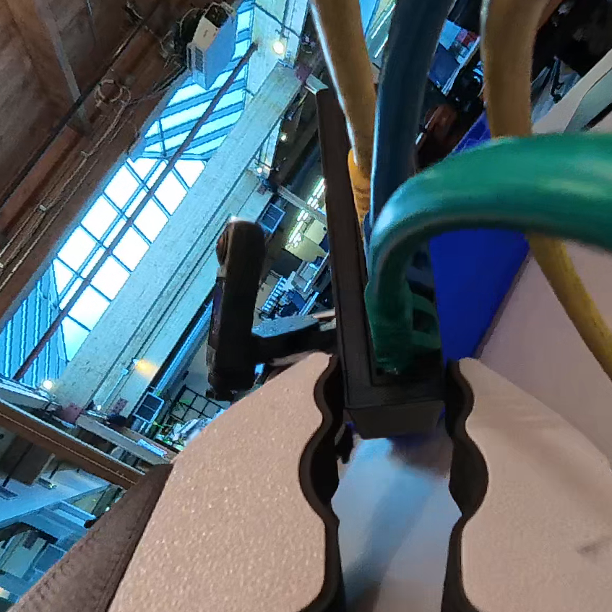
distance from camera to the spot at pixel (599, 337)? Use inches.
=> 4.5
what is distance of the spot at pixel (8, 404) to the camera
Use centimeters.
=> 532.8
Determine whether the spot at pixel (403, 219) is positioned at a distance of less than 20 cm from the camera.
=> yes
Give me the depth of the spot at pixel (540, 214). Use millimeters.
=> 46
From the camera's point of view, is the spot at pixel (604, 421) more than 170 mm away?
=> yes
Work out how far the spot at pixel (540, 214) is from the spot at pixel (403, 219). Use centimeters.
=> 3.3
